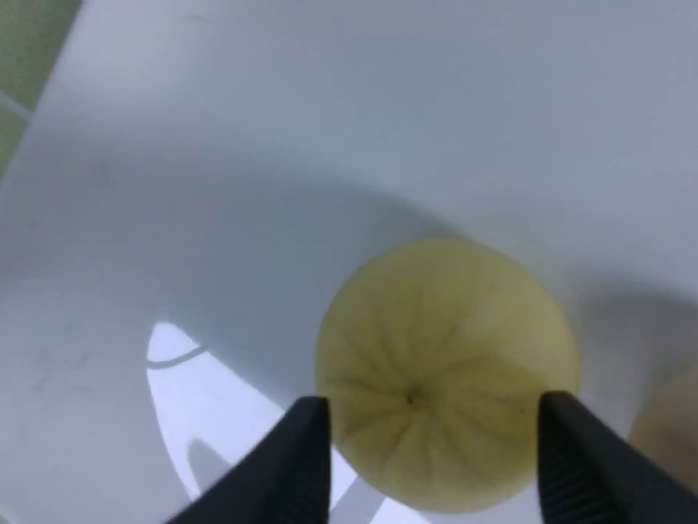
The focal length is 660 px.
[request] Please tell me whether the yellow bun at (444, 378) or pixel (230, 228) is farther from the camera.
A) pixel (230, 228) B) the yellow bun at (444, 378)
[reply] A
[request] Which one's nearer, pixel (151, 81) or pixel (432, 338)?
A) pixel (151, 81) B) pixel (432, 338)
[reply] B
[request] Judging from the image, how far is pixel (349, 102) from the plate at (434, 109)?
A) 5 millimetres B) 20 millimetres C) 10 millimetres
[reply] B
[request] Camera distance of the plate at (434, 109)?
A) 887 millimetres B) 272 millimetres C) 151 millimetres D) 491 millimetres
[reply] C
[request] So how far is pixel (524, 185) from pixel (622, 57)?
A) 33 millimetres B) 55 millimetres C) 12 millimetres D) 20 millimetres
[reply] A
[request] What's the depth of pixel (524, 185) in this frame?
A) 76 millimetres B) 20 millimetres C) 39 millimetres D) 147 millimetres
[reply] D
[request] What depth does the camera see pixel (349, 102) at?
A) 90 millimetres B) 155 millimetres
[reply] B
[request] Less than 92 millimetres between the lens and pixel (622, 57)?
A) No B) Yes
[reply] A
